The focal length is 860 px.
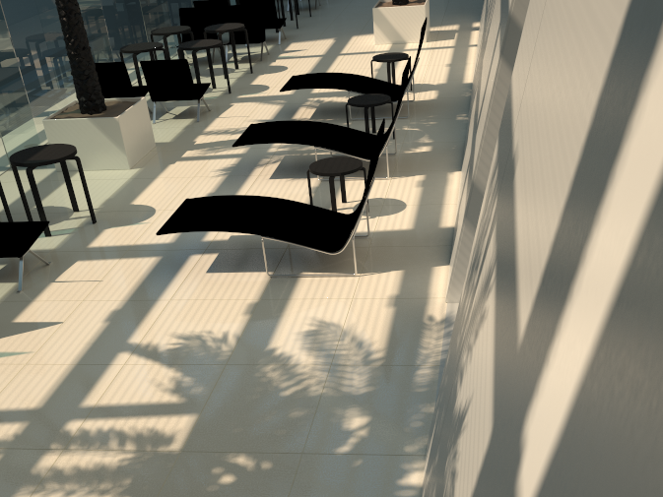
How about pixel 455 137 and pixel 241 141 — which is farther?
pixel 455 137

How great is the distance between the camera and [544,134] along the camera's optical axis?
8.22 feet

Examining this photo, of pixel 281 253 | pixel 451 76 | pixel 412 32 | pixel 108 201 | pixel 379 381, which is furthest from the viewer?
pixel 412 32

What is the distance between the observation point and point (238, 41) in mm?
17607

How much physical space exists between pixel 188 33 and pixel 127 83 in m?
4.63

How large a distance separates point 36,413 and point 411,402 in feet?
8.84

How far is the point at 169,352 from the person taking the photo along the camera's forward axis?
6.88m

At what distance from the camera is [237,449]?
5.55 m

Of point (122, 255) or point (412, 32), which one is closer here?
point (122, 255)

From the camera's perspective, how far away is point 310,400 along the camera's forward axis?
6.03m

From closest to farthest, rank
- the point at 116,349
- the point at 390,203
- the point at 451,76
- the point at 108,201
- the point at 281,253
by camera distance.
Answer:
1. the point at 116,349
2. the point at 281,253
3. the point at 390,203
4. the point at 108,201
5. the point at 451,76

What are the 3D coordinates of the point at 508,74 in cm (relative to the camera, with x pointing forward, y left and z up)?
(648, -127, 122)

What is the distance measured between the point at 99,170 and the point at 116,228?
2257 millimetres

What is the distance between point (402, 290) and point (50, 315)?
122 inches

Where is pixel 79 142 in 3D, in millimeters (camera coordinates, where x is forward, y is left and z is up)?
(11525, 3151, 1273)

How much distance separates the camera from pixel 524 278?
2.23 metres

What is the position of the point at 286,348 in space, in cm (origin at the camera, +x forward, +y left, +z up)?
(677, 36, -78)

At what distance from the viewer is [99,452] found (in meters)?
5.67

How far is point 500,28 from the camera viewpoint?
23.7 ft

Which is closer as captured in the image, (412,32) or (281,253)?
(281,253)

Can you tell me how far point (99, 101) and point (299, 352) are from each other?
630 centimetres

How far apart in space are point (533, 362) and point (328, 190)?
8447mm

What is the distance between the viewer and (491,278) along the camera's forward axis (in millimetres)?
3245
